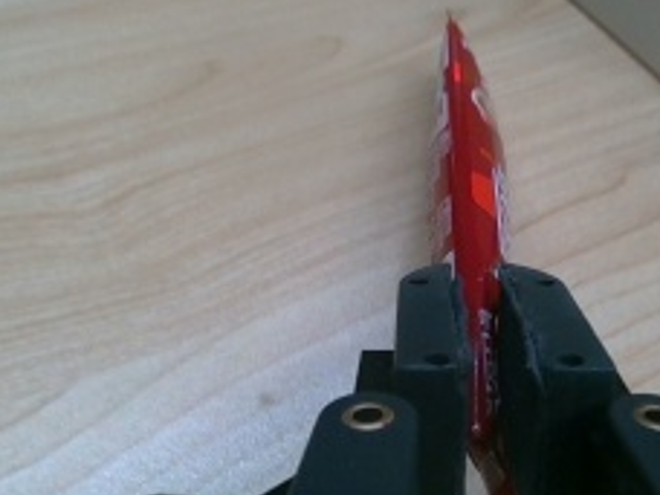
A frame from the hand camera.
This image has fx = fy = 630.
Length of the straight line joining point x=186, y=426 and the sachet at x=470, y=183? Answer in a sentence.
Taking depth into account, point x=186, y=426 and the sachet at x=470, y=183 are 0.077 metres apart.

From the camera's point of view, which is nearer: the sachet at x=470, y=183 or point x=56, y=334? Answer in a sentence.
Looking at the sachet at x=470, y=183 and point x=56, y=334, the camera sits closer to the sachet at x=470, y=183.

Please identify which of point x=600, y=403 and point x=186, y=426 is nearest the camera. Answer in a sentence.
Weighing point x=600, y=403 against point x=186, y=426 for camera distance, the nearer is point x=600, y=403.

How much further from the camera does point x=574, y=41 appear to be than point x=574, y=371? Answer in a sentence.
Taking point x=574, y=371 as the reference, point x=574, y=41 is farther away by 0.154 metres.

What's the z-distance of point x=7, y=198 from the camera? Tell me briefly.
Along the camera's viewing axis, point x=7, y=198 is 0.172 metres out.

